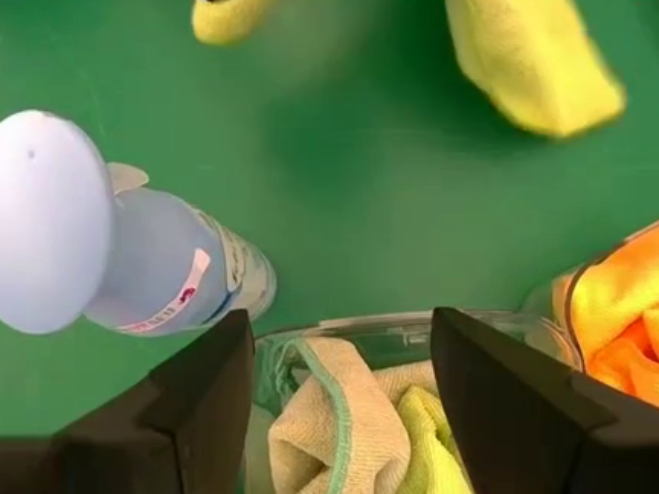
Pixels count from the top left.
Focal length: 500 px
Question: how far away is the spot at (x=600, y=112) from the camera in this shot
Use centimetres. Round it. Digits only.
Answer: 34

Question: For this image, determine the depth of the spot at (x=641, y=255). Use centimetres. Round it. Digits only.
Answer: 28

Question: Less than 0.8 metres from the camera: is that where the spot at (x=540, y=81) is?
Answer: Yes.

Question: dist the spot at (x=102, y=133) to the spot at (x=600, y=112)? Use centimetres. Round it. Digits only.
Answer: 36

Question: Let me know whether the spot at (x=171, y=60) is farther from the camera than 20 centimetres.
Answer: Yes.

